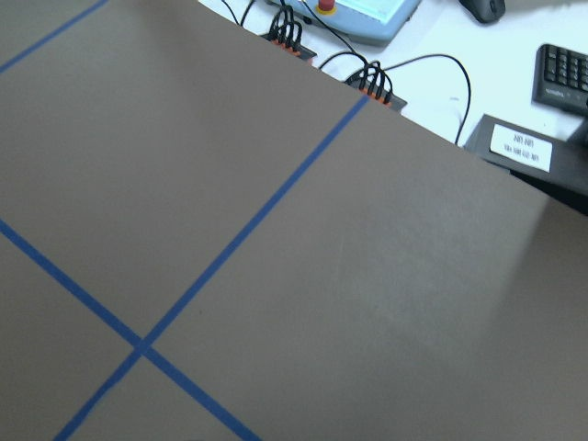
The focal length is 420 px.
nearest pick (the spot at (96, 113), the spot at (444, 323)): spot at (444, 323)
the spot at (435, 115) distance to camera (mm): 688
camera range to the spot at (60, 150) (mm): 496
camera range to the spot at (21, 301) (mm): 410
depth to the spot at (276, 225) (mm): 463
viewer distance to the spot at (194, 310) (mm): 415
